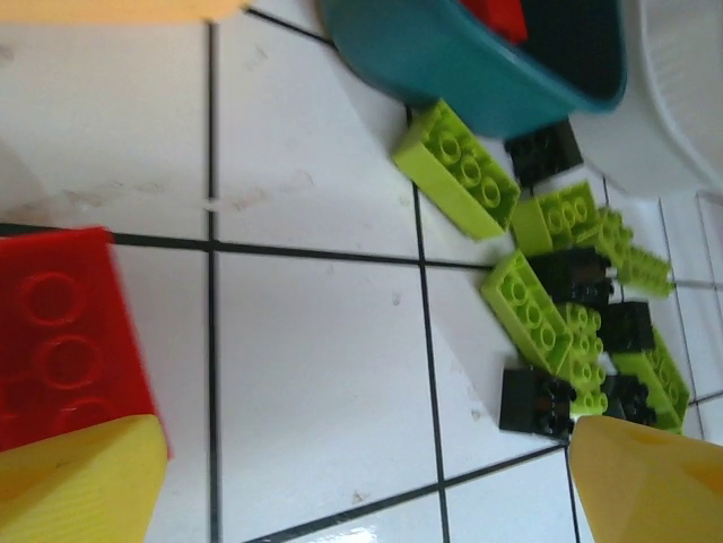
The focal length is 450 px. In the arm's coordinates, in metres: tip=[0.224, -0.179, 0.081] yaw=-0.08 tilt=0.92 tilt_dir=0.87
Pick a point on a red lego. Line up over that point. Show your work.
Red lego: at (68, 350)
Spot straight below the gripper: (235, 417)
Error right in the image ≈ -0.052 m
Error up in the image ≈ 0.019 m
Image right, in the arm's axes = (cos(yaw), sin(yaw)) = (cos(-0.08), sin(-0.08)) = (0.997, -0.080)
Image up, in the arm's axes = (-sin(yaw), cos(yaw)) = (0.080, 0.997)
Move = error right * image right + error up * image up = -0.052 * (0.997, -0.080) + 0.019 * (0.080, 0.997) = (-0.050, 0.023) m
Target = tip + move = (0.224, -0.179) + (-0.050, 0.023) = (0.174, -0.156) m
Length of the move = sqrt((-0.050)^2 + 0.023^2) = 0.055 m
Lined up before moving (within 0.02 m)? 0.055 >= 0.02, so no
